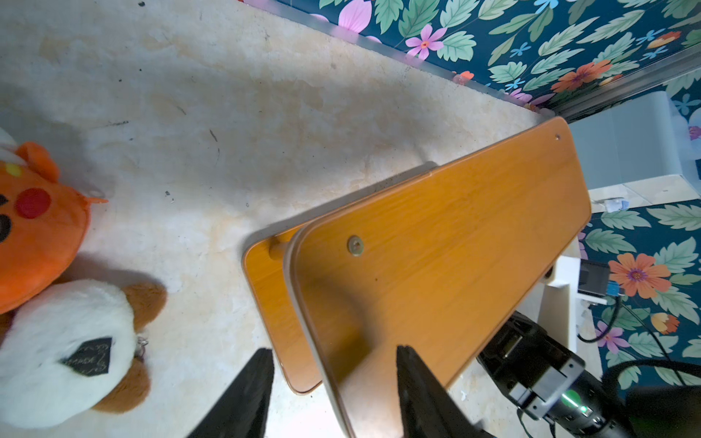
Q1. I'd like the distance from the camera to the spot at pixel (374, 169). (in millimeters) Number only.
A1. 303

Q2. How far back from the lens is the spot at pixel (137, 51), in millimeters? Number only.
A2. 201

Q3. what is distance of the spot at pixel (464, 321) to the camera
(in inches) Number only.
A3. 5.2

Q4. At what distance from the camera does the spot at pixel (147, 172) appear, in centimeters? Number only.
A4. 19.3

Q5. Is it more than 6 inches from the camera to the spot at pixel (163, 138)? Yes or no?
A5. Yes

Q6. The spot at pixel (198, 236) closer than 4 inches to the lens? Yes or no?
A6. No

